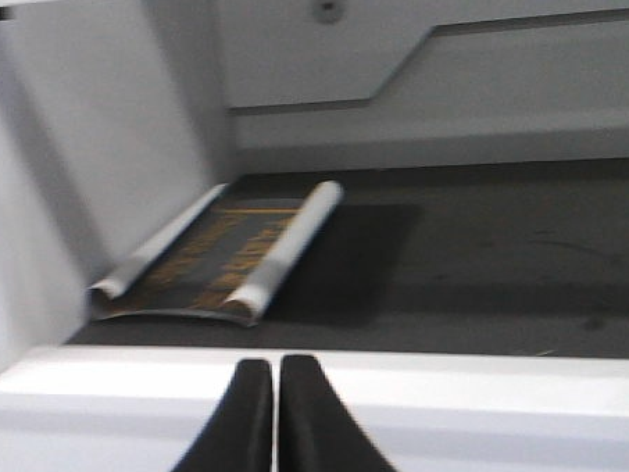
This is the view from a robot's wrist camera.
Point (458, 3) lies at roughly 107.9 cm from the camera.
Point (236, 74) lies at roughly 116.2 cm from the camera.
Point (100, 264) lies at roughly 70.7 cm from the camera.
